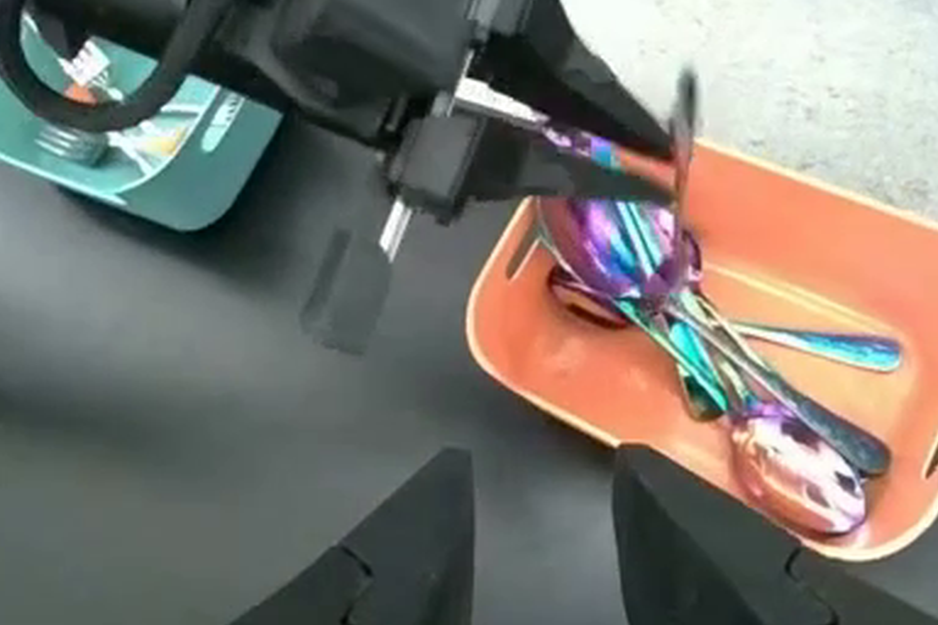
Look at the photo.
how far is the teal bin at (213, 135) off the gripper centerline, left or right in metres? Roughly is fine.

About 0.16 m to the left, I think.

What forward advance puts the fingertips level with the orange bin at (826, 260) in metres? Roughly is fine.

0.28 m in the pointing direction.

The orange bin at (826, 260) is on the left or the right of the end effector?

It's right for the orange bin at (826, 260).

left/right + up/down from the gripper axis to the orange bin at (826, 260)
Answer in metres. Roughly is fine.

Shift 0.16 m to the right and 0.04 m down.

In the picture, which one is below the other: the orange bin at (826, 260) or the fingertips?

In the picture, the fingertips are below the orange bin at (826, 260).

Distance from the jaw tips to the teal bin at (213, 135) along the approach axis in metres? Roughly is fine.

0.37 m.

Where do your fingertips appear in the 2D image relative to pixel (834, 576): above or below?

In the 2D image, the fingertips are above pixel (834, 576).

